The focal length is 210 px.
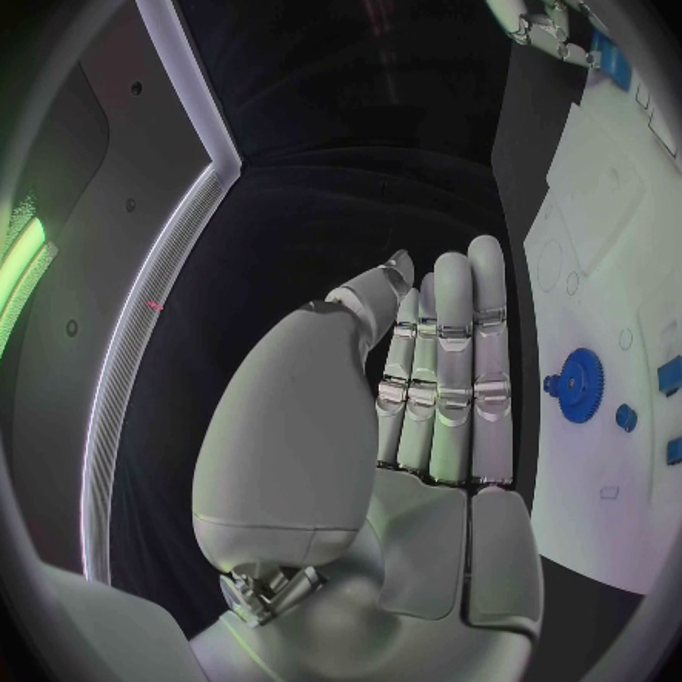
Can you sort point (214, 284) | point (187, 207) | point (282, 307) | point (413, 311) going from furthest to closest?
1. point (187, 207)
2. point (214, 284)
3. point (282, 307)
4. point (413, 311)

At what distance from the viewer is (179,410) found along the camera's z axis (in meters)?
0.767

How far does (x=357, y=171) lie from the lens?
97.6 centimetres

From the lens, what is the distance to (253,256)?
95.0 cm

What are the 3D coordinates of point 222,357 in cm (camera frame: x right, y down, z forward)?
(-48.5, 5.4, 78.0)

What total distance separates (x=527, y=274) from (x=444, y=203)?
2.057 ft

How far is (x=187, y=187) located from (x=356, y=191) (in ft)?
4.568

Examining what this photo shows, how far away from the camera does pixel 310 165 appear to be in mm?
1164

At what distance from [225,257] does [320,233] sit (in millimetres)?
587

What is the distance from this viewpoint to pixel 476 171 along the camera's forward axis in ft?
2.486

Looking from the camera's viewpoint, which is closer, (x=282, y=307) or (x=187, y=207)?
(x=282, y=307)

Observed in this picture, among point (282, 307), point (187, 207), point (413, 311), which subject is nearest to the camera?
point (413, 311)

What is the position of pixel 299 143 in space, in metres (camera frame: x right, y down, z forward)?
(-0.323, -1.154, 1.268)

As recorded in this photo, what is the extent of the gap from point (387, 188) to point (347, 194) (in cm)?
19.2

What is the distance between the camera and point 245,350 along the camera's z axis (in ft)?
2.463

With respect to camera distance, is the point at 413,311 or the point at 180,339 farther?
the point at 180,339

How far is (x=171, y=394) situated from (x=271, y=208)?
0.948 m

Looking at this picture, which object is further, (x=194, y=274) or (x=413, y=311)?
(x=194, y=274)

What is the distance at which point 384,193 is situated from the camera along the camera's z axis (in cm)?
84.7

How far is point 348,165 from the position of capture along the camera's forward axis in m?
1.030

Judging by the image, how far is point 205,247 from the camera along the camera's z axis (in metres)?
1.198

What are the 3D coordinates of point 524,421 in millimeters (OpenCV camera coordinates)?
(242, 86, 203)

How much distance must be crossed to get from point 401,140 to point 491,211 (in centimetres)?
62.1
